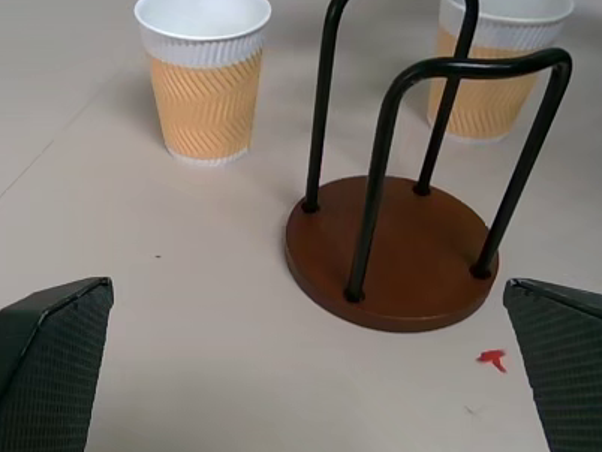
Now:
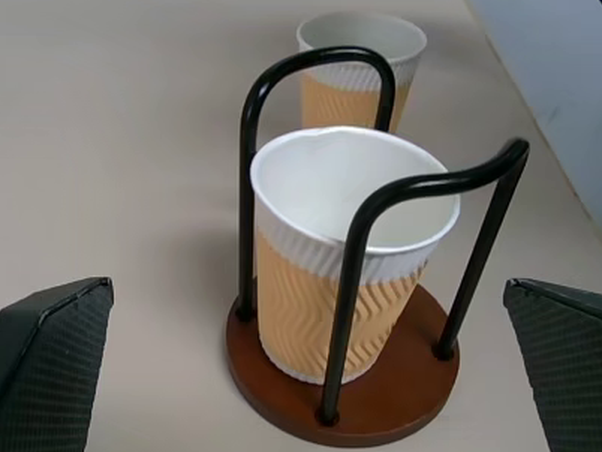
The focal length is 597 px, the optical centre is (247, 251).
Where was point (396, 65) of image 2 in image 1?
[541, 31]
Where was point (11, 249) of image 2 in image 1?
[144, 170]
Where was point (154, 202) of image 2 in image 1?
[279, 145]
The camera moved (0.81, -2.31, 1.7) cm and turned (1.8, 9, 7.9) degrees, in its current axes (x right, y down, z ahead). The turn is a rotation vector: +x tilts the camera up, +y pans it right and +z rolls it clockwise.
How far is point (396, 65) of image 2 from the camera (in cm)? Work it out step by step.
In image 1: (541, 31)
Lens distortion: small
Without the rotation = (541, 31) rotated by (-1.8, -9, -7.9) degrees = (401, 34)
Shift in y = 34 - 65 = -31 px
Pixels from centre = 34 - 251 = -217 px
Depth = (focal length × move down - pixels from centre × move ahead) / shift = (597 × (-2.31) - (-217) × 1.7) / (-31) = (-1379.07 - (-368.9)) / (-31) = -1010.17 / (-31) = 32.6 cm
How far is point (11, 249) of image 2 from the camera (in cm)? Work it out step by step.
In image 1: (144, 170)
Lens distortion: small
Without the rotation = (144, 170) rotated by (-1.8, -9, -7.9) degrees = (35, 208)
Shift in y = 208 - 249 = -41 px
Pixels from centre = 208 - 251 = -43 px
Depth = (focal length × move down - pixels from centre × move ahead) / shift = (597 × (-2.31) - (-43) × 1.7) / (-41) = (-1379.07 - (-73.1)) / (-41) = -1305.97 / (-41) = 31.9 cm
